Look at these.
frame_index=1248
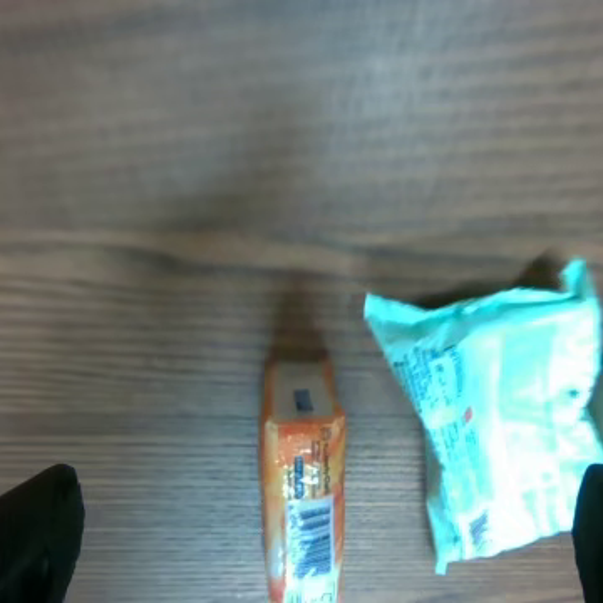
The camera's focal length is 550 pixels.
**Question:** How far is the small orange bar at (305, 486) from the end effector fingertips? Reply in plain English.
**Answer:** The gap is 7.4 centimetres.

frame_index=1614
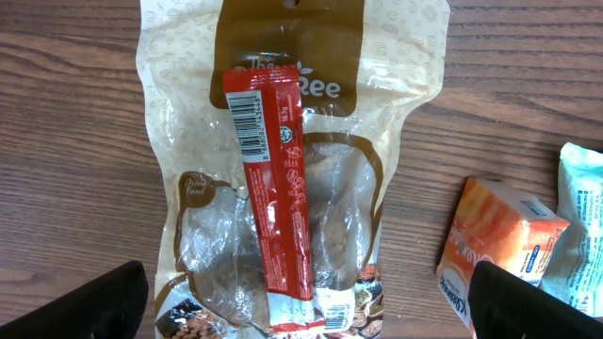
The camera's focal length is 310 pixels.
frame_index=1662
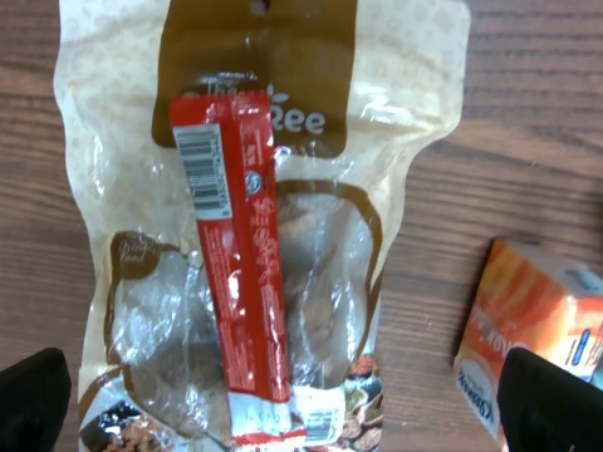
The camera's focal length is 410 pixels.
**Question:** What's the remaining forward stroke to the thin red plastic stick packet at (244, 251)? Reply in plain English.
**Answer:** About 5.9 centimetres, forward only.

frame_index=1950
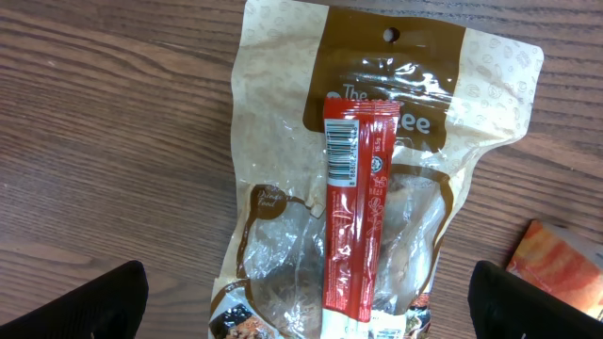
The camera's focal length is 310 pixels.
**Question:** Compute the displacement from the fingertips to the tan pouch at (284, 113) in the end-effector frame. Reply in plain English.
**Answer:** 0.9 centimetres left, 3.0 centimetres up and 8.2 centimetres forward in the gripper frame.

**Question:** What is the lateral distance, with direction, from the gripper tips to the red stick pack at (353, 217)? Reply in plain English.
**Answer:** Estimate: 2.6 centimetres right.

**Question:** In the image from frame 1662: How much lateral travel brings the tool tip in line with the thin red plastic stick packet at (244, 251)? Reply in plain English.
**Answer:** 1.1 centimetres left or so.

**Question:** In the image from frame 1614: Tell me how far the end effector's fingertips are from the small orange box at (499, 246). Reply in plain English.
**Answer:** About 10.7 centimetres.

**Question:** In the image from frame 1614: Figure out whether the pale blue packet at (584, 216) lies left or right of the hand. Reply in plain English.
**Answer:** For the pale blue packet at (584, 216), it's right.

